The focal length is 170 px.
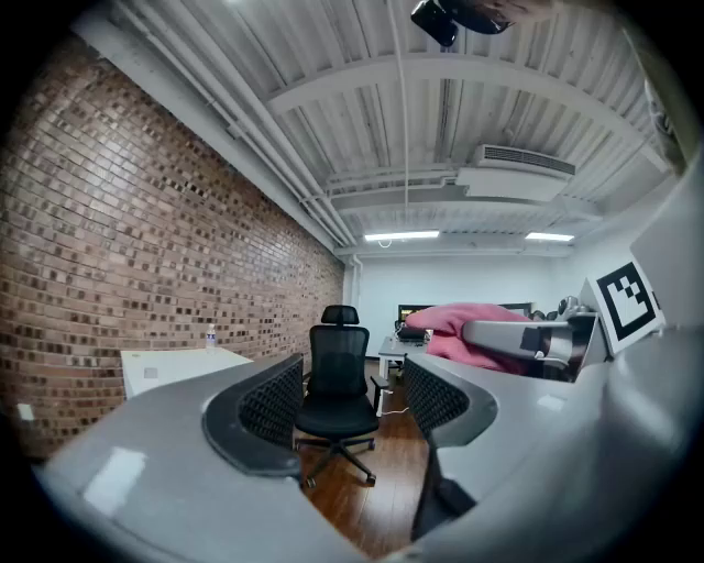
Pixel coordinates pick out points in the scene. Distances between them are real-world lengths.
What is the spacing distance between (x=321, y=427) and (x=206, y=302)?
1214 mm

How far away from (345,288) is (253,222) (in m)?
3.016

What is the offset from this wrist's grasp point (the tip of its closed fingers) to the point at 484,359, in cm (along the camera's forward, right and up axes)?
(1.8, 11.7, -2.6)

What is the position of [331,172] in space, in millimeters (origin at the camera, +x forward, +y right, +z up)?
(2048, -329, 1443)

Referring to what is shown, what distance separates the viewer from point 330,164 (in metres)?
1.922

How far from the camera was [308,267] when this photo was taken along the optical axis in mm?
2621

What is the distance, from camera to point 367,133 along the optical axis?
4.818ft

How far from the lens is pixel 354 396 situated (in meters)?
1.128

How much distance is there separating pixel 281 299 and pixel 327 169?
182.4cm

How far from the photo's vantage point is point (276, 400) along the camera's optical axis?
0.205 feet

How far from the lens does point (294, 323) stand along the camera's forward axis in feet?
7.297

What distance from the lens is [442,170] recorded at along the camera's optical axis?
63.53 inches

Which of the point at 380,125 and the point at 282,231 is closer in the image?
the point at 380,125

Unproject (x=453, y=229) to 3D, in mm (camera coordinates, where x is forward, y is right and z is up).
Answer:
(3318, 2184, 1066)

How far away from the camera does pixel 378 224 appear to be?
3469 millimetres

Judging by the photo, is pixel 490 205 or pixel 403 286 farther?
pixel 403 286

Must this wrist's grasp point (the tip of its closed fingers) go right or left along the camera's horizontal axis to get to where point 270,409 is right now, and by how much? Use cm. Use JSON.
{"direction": "left", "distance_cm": 4.6}

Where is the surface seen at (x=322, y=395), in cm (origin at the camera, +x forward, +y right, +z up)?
(111.6, -25.4, -91.9)

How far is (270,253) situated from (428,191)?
2273 mm

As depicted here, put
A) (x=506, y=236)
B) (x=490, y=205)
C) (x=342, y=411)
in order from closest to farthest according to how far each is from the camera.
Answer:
1. (x=342, y=411)
2. (x=490, y=205)
3. (x=506, y=236)

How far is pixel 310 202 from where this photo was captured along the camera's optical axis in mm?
2218

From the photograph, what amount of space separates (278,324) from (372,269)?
272.6 centimetres

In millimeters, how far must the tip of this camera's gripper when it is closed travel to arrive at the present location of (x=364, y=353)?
1362

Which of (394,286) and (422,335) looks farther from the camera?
(394,286)

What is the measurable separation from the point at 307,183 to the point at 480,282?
419.5 centimetres

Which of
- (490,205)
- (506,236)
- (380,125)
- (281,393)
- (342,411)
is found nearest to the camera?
(281,393)

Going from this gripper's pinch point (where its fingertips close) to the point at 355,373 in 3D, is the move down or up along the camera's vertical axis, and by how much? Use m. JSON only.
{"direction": "down", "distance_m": 0.734}
